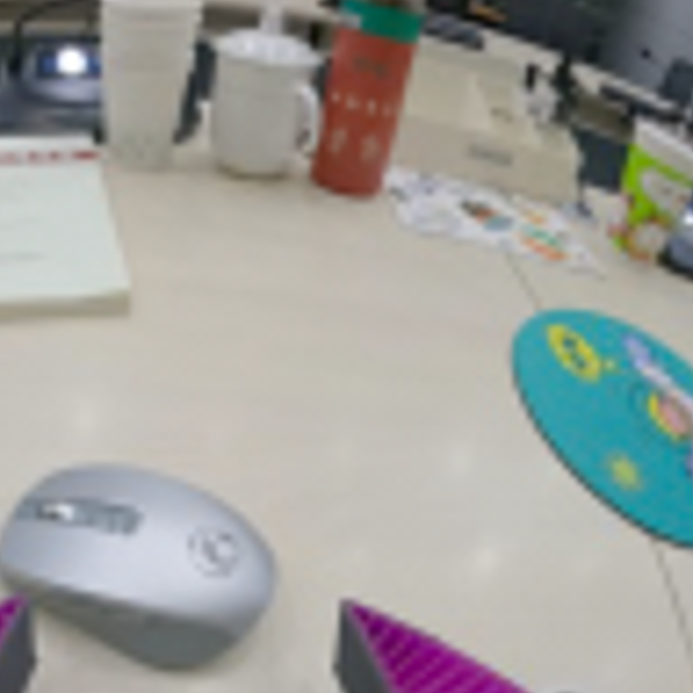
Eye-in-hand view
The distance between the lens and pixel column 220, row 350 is thirty-three centimetres.
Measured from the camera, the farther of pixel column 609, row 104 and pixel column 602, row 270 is pixel column 609, row 104.
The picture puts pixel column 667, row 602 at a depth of twenty-seven centimetres.
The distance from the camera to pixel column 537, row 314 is forty-five centimetres.
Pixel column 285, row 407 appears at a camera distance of thirty-one centimetres.
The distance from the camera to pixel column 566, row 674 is twenty-three centimetres.
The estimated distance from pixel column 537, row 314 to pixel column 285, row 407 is twenty-three centimetres.
